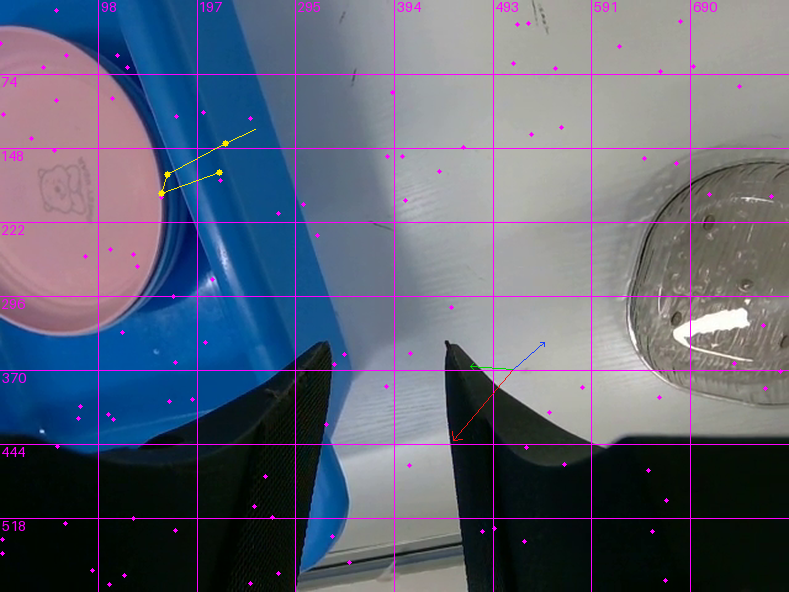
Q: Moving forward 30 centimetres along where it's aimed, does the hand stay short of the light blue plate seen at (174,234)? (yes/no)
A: No
